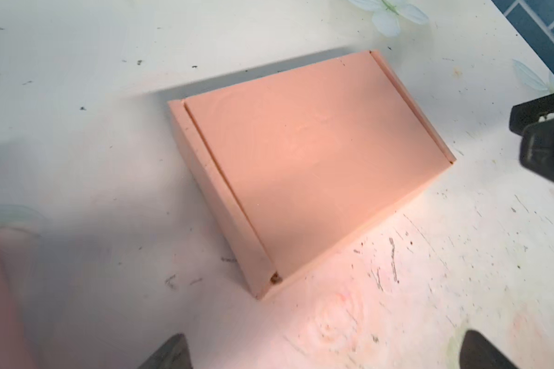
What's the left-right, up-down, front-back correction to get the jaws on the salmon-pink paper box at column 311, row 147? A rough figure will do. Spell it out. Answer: Zero centimetres to the left, two centimetres up and ten centimetres forward
